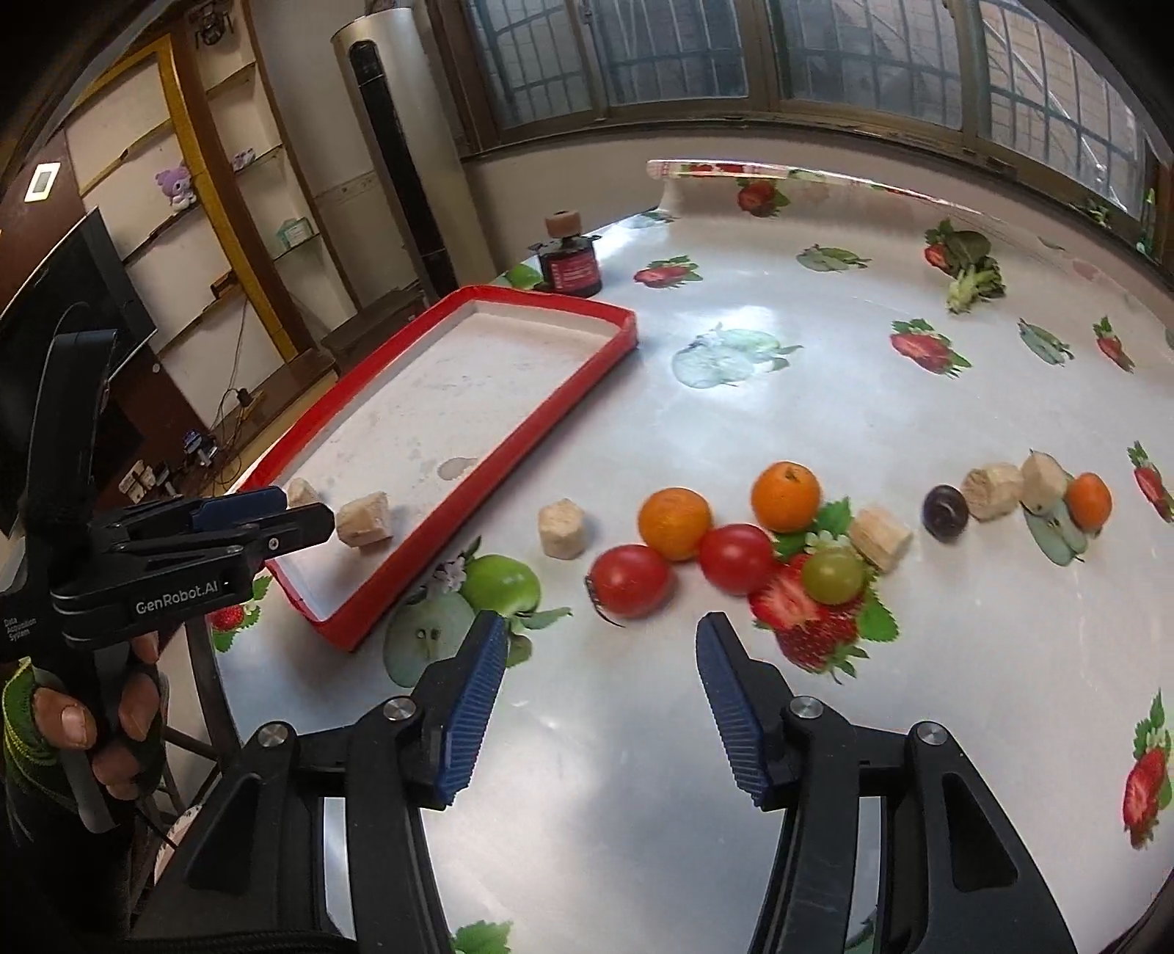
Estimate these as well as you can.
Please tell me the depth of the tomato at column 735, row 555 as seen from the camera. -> ~18.2 cm
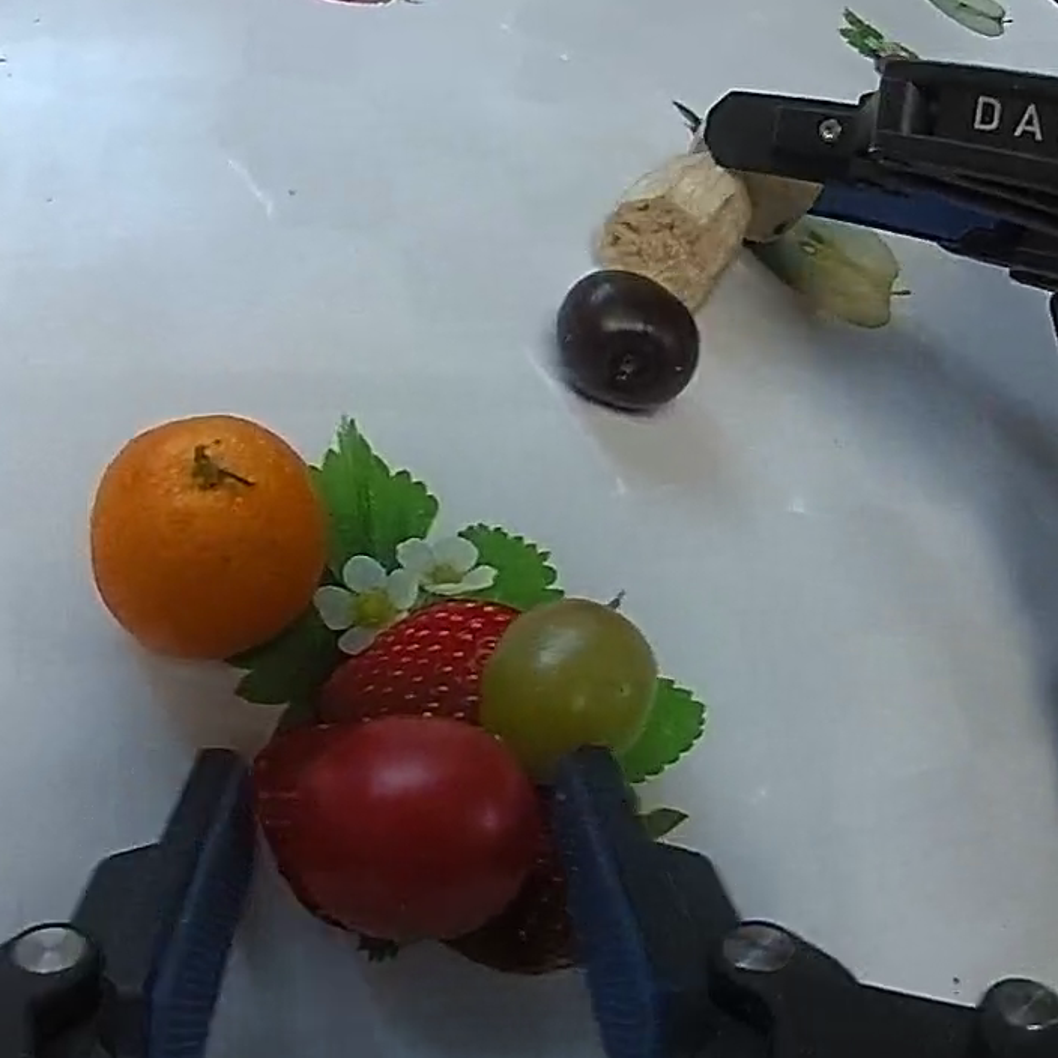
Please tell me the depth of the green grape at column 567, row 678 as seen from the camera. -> ~12.5 cm
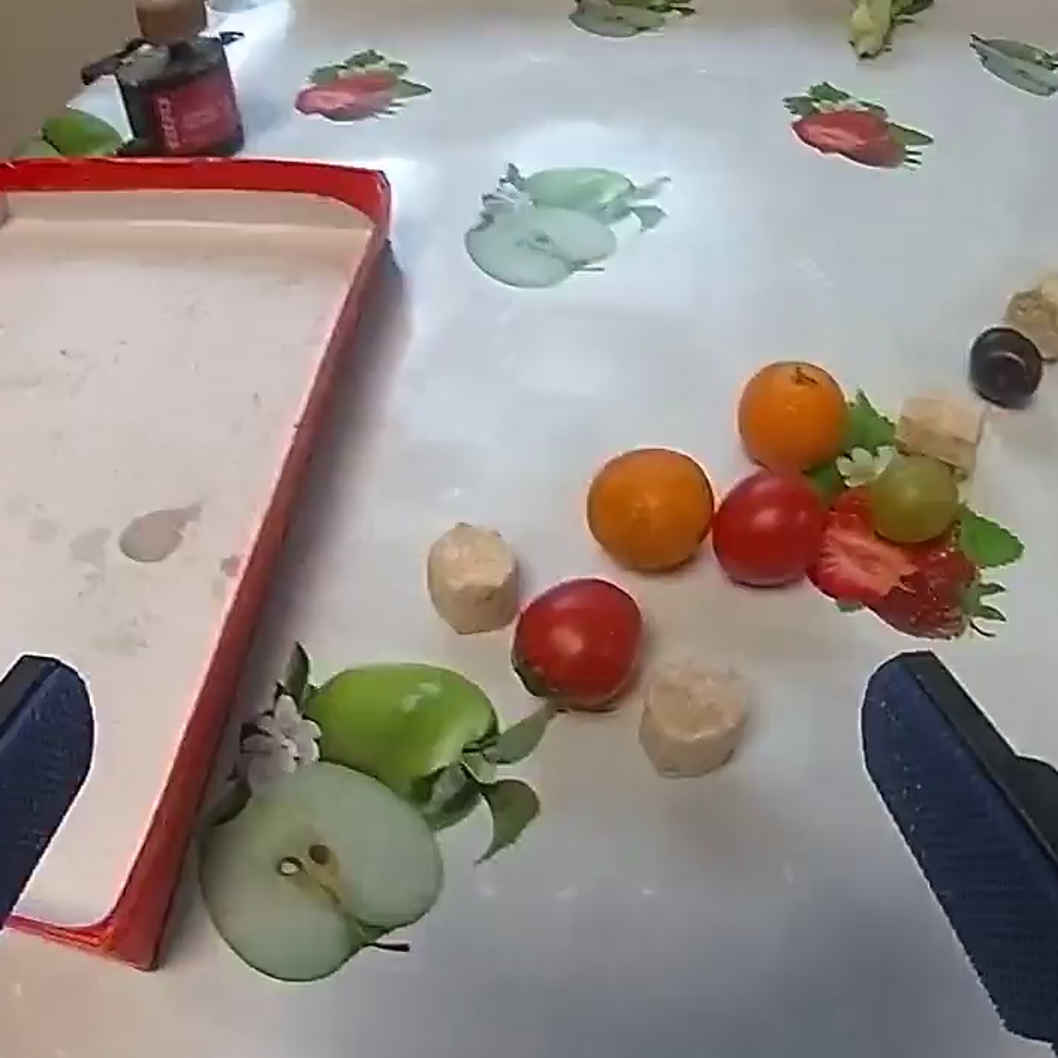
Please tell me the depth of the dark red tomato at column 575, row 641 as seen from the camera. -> ~22.5 cm
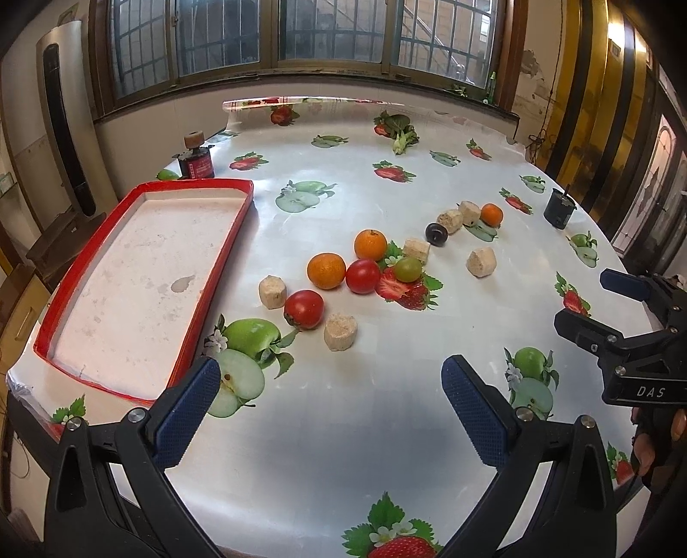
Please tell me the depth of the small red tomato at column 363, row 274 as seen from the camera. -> ~23.3 cm
